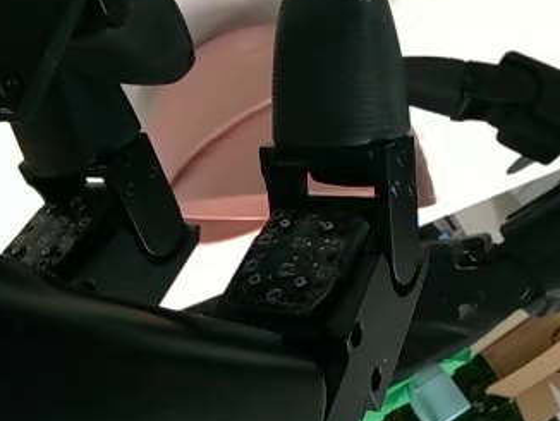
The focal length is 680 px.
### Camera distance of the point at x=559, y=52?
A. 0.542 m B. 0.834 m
A.

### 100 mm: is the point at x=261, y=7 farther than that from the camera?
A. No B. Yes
B.

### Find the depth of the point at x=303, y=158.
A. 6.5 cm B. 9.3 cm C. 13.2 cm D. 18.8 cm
C.

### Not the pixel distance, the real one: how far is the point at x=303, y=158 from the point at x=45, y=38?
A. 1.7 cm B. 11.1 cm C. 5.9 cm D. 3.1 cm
C.

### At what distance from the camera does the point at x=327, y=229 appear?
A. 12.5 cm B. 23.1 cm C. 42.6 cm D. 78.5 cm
A.

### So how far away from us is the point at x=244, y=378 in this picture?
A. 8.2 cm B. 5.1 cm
A.

